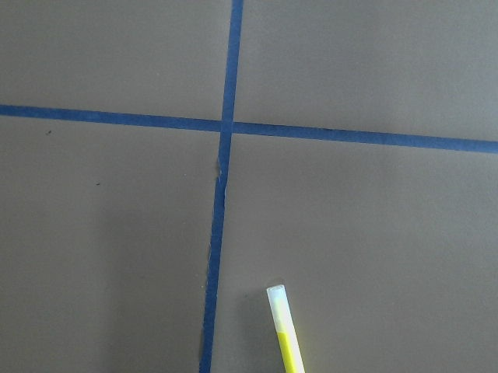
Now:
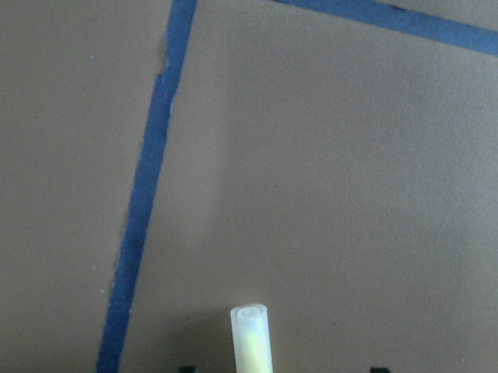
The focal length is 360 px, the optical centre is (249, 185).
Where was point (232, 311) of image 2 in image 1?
[267, 289]
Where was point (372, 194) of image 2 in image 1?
[330, 222]
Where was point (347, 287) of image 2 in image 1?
[324, 271]
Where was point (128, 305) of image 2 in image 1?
[215, 292]
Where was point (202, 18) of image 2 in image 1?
[235, 148]
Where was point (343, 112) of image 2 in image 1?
[309, 183]
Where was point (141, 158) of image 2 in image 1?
[213, 219]
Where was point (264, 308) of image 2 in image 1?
[283, 285]
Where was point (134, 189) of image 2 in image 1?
[212, 234]
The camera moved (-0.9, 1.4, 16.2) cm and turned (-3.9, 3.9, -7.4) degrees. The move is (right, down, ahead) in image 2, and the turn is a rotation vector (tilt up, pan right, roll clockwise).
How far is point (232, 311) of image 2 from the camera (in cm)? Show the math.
Match in image 1: (267, 289)
Lens distortion: small
Corrected for the turn = (267, 289) rotated by (3.9, -3.9, 7.4) degrees = (231, 263)
Disparity in y = 263 - 311 = -48 px
Pixels from centre = 263 - 185 = 78 px
Depth = (focal length * move down - pixels from centre * move ahead) / disparity = (360 * 1.4 - 78 * 16.2) / (-48) = (504 - 1263.6) / (-48) = -759.6 / (-48) = 15.8 cm
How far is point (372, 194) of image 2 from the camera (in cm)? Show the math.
Match in image 1: (330, 222)
Lens distortion: small
Corrected for the turn = (330, 222) rotated by (3.9, -3.9, 7.4) degrees = (301, 205)
Disparity in x = 301 - 372 = -71 px
Pixels from centre = 301 - 249 = 52 px
Depth = (focal length * move right - pixels from centre * move ahead) / disparity = (360 * (-0.9) - 52 * 16.2) / (-71) = (-324 - 842.4) / (-71) = -1166.4 / (-71) = 16.4 cm
